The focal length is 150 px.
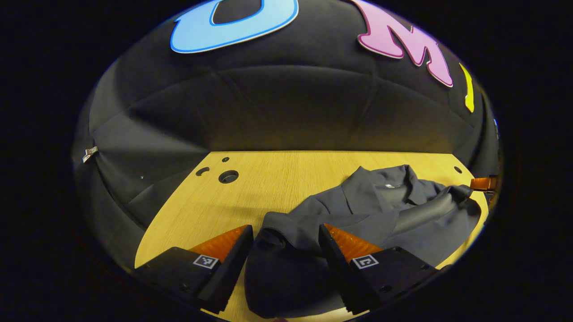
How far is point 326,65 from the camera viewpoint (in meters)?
0.196

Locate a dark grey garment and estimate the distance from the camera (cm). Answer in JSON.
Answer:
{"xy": [380, 197], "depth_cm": 22.9}

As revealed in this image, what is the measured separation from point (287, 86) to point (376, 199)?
30.1 centimetres

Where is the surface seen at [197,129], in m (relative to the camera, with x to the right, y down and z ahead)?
(-0.242, -0.112, 0.329)

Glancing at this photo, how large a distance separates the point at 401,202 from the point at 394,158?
0.187m

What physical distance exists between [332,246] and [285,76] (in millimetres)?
299

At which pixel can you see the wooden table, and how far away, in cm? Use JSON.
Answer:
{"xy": [277, 179], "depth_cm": 31.1}

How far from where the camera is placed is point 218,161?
38.7cm

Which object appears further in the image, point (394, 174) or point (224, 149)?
point (224, 149)

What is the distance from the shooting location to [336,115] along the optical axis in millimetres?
287

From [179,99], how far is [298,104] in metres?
0.291

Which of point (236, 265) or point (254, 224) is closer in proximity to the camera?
point (236, 265)

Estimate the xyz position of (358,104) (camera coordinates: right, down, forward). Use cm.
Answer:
(16.2, -15.2, 26.0)

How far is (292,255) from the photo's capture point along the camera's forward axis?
0.523 feet

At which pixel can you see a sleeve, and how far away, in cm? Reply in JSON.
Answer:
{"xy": [273, 237], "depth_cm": 18.2}

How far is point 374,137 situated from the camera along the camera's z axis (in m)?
0.324

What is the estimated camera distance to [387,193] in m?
0.235

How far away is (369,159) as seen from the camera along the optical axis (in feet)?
1.125

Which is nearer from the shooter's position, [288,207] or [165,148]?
[288,207]

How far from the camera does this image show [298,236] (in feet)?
0.584
